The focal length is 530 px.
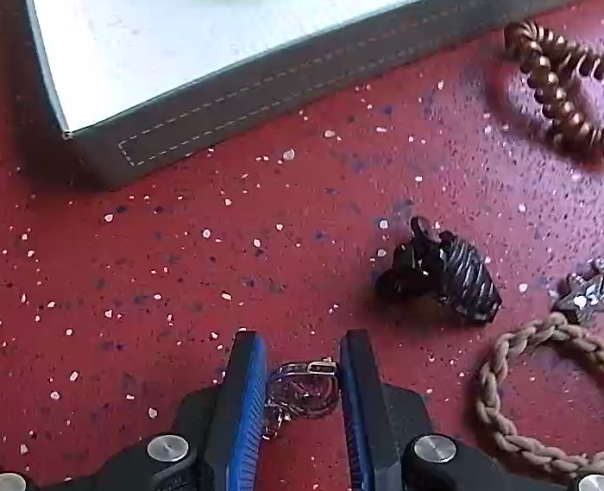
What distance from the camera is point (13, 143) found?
0.584ft

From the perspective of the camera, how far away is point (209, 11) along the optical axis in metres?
0.187

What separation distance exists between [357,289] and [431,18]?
90 mm

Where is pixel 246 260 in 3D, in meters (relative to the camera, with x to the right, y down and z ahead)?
(-0.017, 0.004, 0.159)

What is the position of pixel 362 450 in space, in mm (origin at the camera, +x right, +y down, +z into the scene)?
(10, 34, 83)

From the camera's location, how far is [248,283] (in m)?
0.157

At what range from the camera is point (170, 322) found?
15.4cm

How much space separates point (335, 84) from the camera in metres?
0.171

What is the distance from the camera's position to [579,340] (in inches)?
5.52

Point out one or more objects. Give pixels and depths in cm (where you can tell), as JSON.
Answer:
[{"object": "grey tray", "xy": [316, 78], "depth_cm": 16.1}, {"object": "braided bracelet", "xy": [570, 406]}, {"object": "small silver ring-like trinket", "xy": [303, 390]}]

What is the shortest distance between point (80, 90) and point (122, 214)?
0.164 ft

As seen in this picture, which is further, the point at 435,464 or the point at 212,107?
the point at 212,107

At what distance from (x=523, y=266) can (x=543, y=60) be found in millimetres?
68

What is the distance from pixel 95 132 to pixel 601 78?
0.168 metres

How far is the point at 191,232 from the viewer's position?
16.3 cm

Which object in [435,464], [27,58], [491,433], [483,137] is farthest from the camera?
[27,58]

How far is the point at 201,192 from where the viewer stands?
167 millimetres

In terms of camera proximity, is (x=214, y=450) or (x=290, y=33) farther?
(x=290, y=33)
